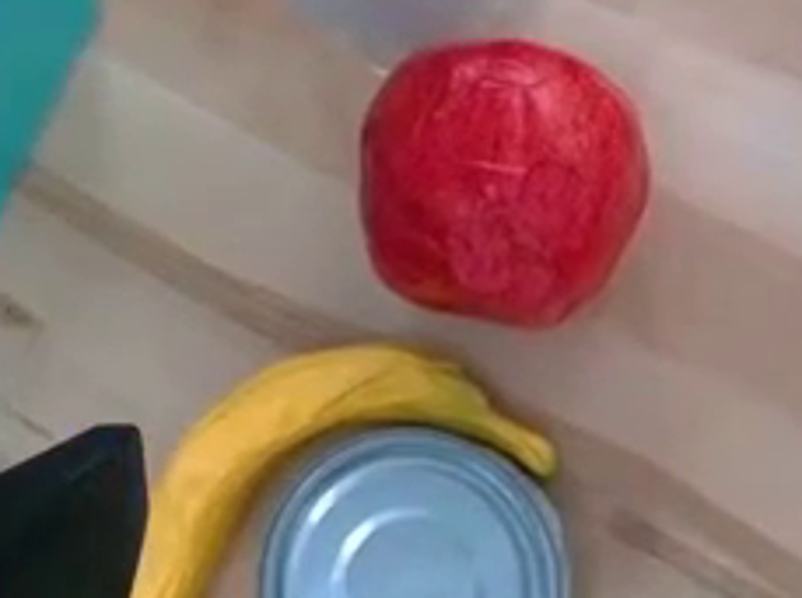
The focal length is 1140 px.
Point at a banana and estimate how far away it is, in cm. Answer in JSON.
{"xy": [344, 386], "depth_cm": 32.4}
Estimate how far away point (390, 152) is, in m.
0.29
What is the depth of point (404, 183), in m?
0.29
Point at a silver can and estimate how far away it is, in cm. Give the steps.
Position in the image: (415, 557)
Edge pixels: (260, 589), (569, 589)
Span in the image = 569 - 260 = 309 px
True span ≈ 8.5 cm
Depth = focal length · true span / span in the image = 1140 · 8.5 / 309 = 31.4 cm
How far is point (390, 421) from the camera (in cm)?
33.1
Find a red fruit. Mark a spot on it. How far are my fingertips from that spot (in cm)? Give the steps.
Where the fingertips would meet: at (564, 485), depth ≈ 10.9 cm
Red fruit: at (502, 187), depth ≈ 27.6 cm
Forward = object depth - fingertip depth = 27.6 - 10.9 = 16.7 cm
Right of the fingertips ≈ 0.1 cm
Down from the fingertips ≈ -4.4 cm
Straight-line distance = √(forward² + right² + down²) = √(16.7² + 0.1² + (-4.4)²) = 17.3 cm
